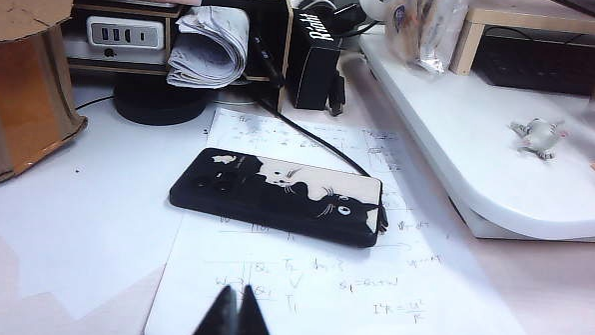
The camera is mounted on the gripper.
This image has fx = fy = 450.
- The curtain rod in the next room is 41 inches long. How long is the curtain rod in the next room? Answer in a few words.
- 41 inches long
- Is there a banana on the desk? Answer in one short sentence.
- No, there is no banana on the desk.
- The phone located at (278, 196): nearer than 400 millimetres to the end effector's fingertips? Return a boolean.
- true
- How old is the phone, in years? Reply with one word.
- Unknown
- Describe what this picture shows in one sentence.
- A phone with a black and white cat design lies on sheets of handwritten notes on a cluttered white desk, with a black box, rolled-up papers and a charging hub behind it.
